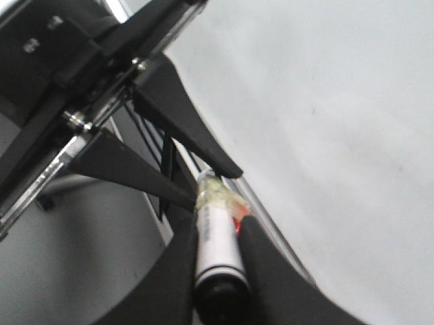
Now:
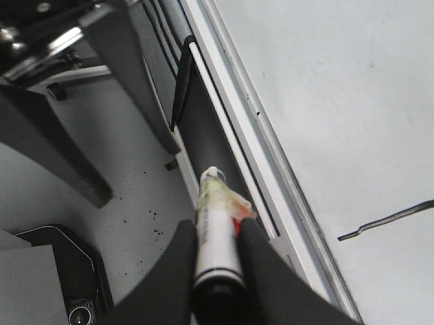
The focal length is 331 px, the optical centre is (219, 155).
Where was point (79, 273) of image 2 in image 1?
out of view
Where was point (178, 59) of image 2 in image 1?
[161, 148]
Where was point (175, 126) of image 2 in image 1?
[163, 213]
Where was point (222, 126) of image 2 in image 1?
hidden
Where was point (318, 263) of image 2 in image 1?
hidden
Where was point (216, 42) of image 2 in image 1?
hidden
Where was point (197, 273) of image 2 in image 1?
on the gripper
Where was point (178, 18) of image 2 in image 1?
hidden
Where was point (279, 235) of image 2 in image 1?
hidden
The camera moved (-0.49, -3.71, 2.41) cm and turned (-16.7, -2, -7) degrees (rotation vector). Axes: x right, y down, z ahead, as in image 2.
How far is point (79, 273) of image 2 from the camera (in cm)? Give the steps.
In image 1: out of view, so can't triangulate
Depth: about 87.6 cm
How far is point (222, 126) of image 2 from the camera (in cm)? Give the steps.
In image 1: hidden, so can't triangulate
Depth: about 44.7 cm
